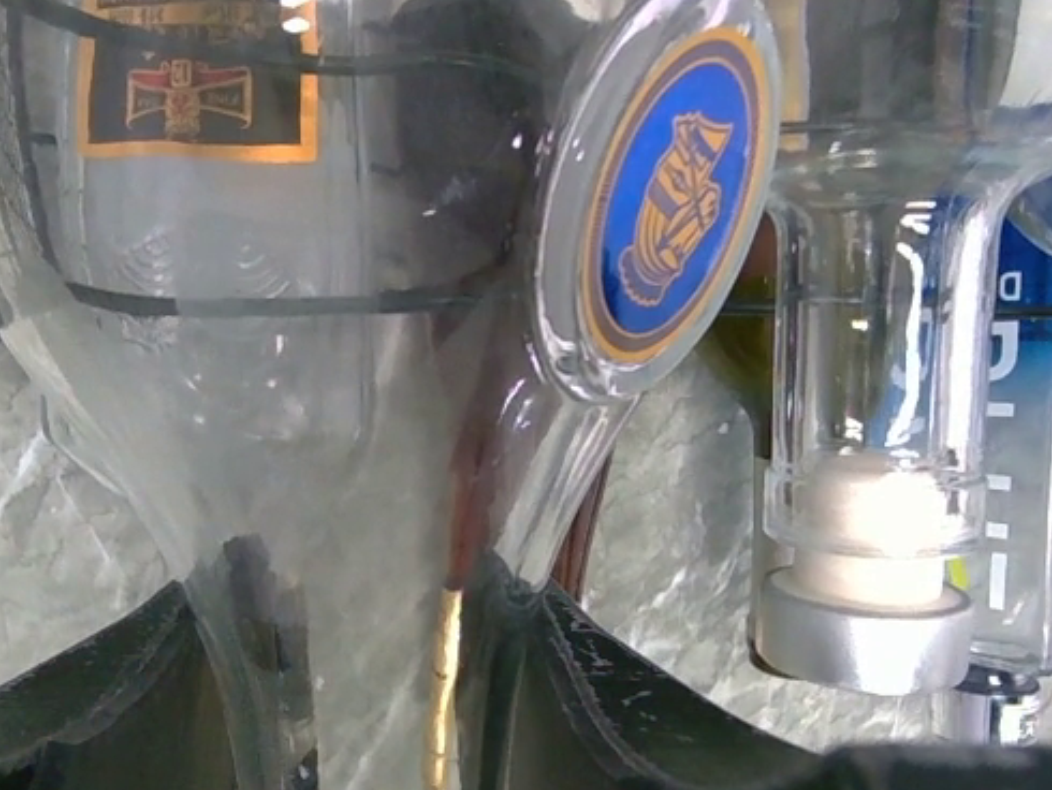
What size is the blue-and-gold round badge at (670, 228) along its longest edge (centimeters)? Tell me briefly.
Maybe 2.9 centimeters.
